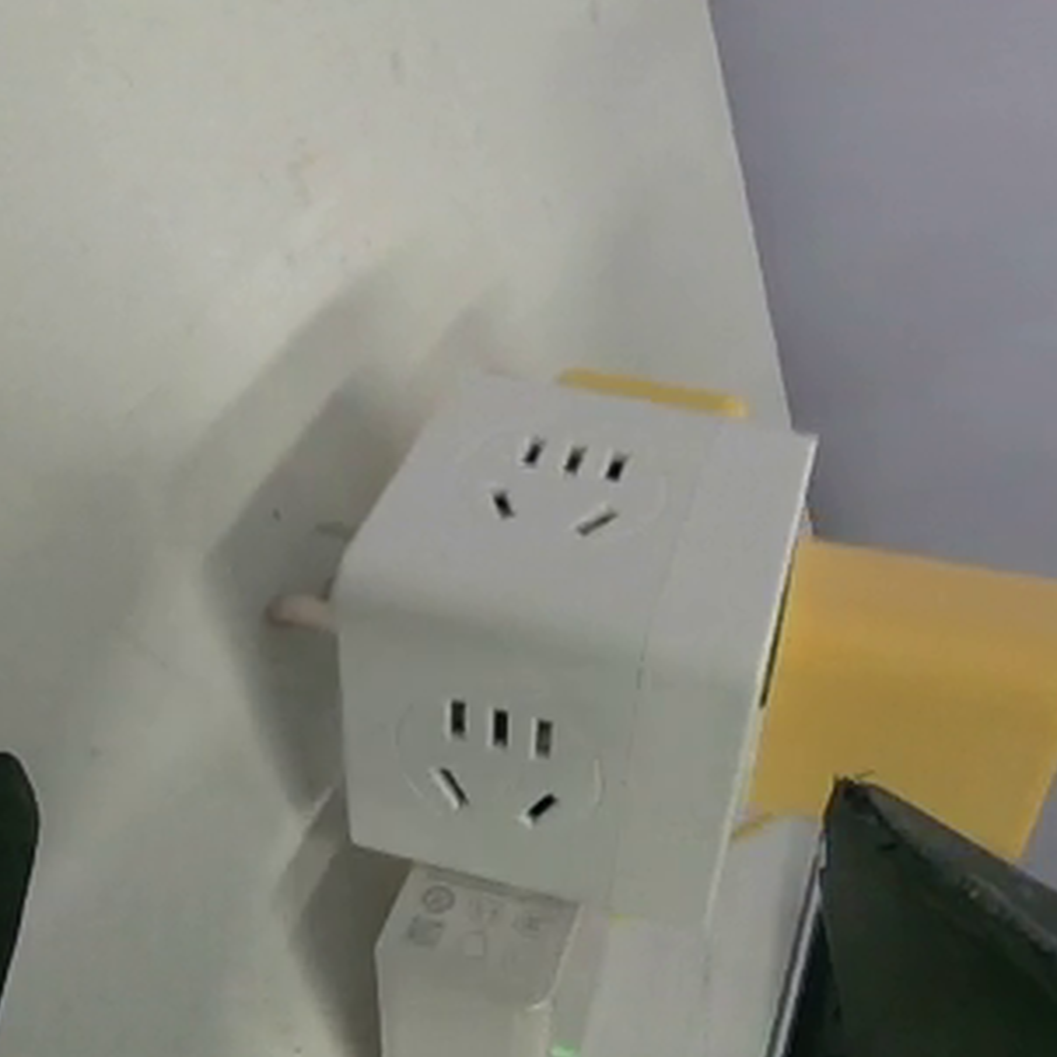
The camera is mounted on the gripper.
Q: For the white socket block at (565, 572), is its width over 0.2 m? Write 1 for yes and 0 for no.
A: 0
